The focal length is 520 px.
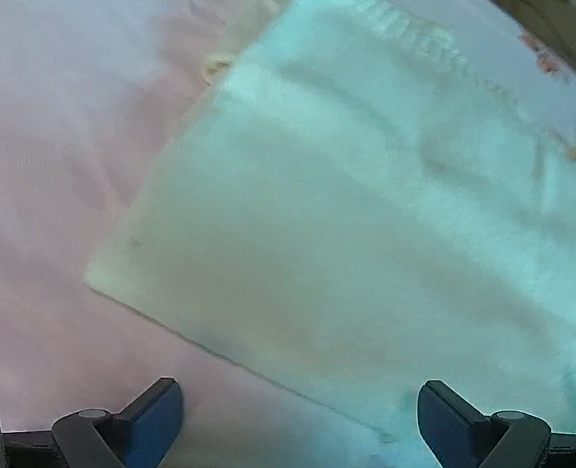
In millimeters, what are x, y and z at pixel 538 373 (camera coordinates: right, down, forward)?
(122, 67, 224)

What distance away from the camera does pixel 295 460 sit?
0.155 meters

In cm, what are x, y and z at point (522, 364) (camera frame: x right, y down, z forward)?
(11.1, 6.1, 22.1)

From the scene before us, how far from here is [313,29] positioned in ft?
0.871

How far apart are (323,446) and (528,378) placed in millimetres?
118

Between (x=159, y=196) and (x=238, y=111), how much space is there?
5.9 centimetres

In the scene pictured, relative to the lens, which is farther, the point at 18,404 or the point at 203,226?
the point at 203,226

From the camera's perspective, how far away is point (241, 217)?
19.2cm

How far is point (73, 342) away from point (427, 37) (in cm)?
30.0

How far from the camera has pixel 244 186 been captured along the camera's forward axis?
199 millimetres

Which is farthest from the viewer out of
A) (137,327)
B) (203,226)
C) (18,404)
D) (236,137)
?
(236,137)

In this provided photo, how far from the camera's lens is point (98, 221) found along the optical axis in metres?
0.170

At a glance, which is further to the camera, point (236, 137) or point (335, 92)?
point (335, 92)

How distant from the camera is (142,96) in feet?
0.675

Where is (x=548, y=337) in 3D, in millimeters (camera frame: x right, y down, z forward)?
(135, 53, 239)

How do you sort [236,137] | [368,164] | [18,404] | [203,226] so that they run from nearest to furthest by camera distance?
[18,404]
[203,226]
[236,137]
[368,164]

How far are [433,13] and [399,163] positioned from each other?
0.209 meters

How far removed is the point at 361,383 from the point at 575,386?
13.8cm

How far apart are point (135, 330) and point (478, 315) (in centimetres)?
15.2

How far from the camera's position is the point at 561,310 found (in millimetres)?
255

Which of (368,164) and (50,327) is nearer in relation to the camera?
(50,327)

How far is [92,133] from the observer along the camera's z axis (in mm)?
186

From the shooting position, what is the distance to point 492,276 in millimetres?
241
